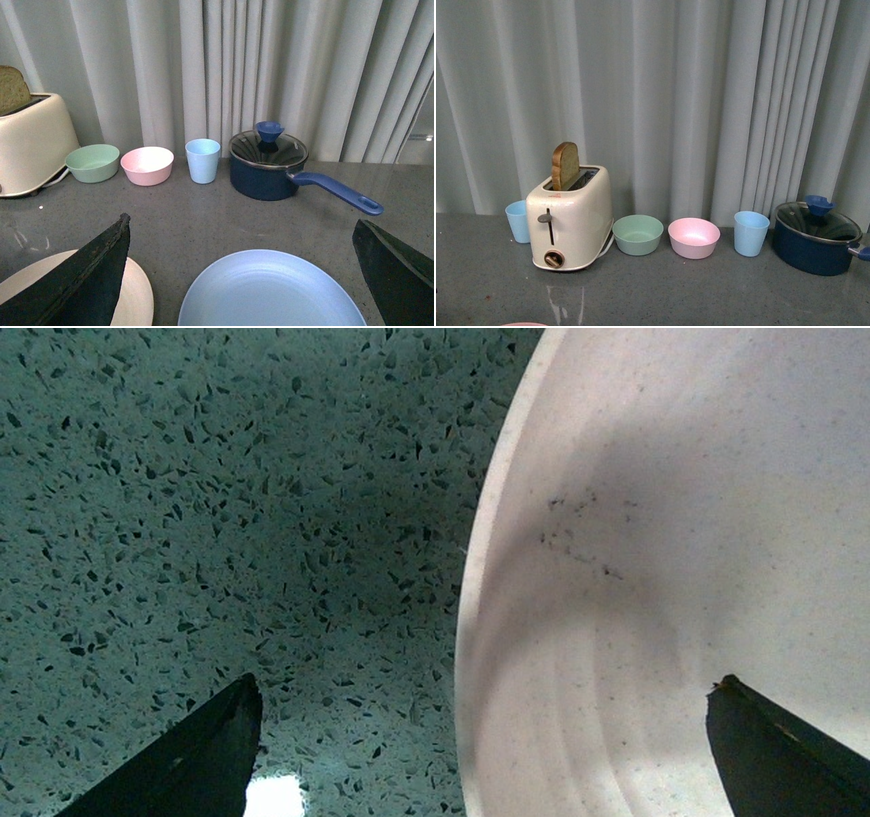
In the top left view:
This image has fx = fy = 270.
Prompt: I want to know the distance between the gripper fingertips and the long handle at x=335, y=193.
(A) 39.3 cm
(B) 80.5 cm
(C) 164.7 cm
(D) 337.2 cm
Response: A

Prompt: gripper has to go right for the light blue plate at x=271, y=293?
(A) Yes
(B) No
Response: A

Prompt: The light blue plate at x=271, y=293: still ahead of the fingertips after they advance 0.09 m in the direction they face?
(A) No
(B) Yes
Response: B

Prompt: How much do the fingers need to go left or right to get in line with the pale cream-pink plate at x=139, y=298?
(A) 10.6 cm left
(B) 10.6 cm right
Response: A

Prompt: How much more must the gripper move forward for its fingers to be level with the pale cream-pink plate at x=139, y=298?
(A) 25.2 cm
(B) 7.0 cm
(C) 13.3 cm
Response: C

